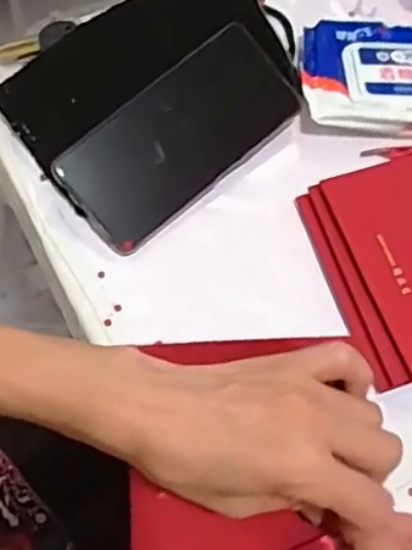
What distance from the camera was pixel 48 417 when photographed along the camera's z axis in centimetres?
30.6

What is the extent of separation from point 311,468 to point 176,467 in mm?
59

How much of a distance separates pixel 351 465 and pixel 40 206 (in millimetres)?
272

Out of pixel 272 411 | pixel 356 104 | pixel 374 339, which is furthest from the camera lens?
pixel 356 104

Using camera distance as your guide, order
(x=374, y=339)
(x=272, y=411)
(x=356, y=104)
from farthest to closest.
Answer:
(x=356, y=104)
(x=374, y=339)
(x=272, y=411)

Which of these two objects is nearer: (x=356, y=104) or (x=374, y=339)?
(x=374, y=339)

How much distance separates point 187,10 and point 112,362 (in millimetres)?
281

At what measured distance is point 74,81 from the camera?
47.3 cm

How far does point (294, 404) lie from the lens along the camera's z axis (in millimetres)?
309

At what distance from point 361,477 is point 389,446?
24 millimetres

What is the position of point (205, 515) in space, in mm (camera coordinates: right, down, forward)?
(-1, 137, 397)

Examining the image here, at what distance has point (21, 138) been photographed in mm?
475

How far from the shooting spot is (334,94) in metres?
0.50

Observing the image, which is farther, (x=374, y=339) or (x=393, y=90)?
(x=393, y=90)

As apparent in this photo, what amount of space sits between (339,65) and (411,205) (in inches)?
4.94

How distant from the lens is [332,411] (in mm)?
317

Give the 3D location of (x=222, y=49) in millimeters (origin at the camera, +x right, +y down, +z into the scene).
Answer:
(10, -152, 472)

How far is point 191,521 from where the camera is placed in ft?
1.31

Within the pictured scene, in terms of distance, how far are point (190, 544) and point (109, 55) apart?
31.9 cm

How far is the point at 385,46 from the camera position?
516 mm

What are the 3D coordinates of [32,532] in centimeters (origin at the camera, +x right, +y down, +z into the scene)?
(-12.5, 18.4, 48.8)

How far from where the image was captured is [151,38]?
0.48 m
